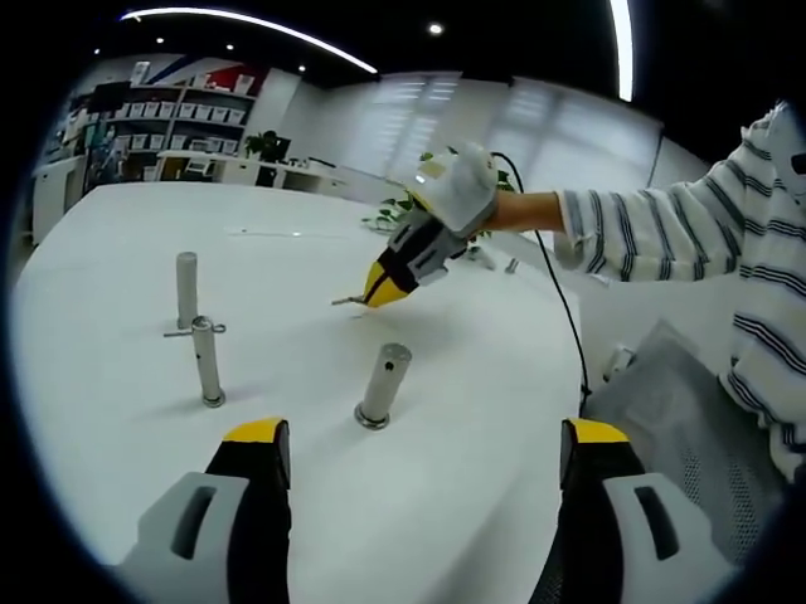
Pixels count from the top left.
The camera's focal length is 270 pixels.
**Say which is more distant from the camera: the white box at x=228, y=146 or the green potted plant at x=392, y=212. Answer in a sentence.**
For the white box at x=228, y=146 versus the green potted plant at x=392, y=212, the deeper object is the white box.

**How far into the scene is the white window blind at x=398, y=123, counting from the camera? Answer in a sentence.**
In camera coordinates, the white window blind at x=398, y=123 has a depth of 3065 mm.

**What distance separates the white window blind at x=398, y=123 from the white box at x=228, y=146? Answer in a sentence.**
The Euclidean distance from the white window blind at x=398, y=123 to the white box at x=228, y=146 measures 3072 mm.

